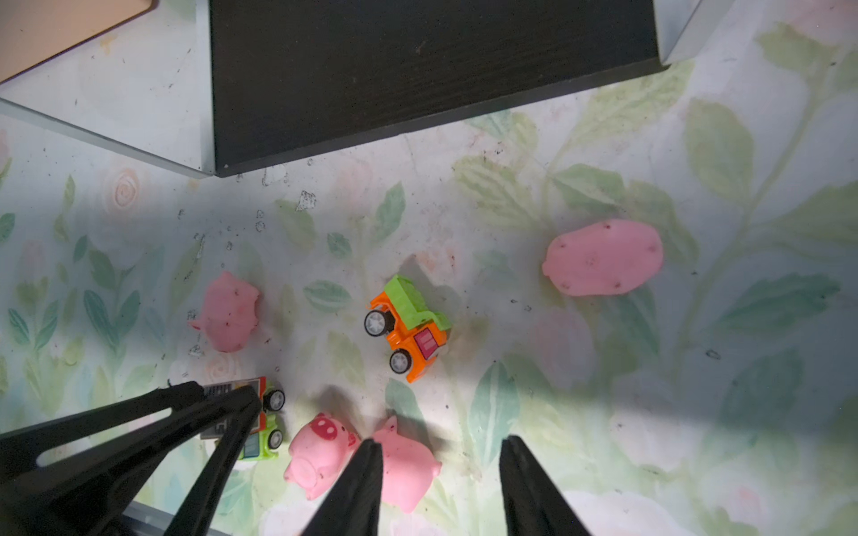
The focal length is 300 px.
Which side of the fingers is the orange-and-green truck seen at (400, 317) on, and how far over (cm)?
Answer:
1.7 cm left
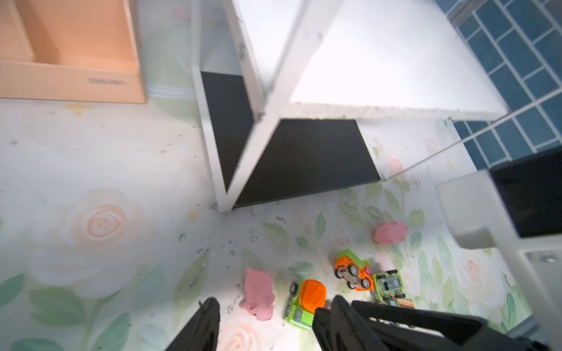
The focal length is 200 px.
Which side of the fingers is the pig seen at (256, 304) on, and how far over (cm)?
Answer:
1.7 cm left
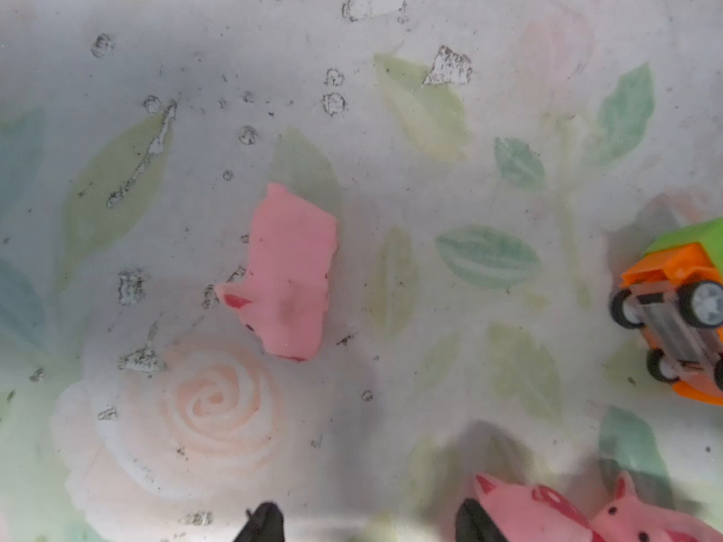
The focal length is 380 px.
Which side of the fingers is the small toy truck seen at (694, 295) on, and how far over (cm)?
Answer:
9.0 cm right
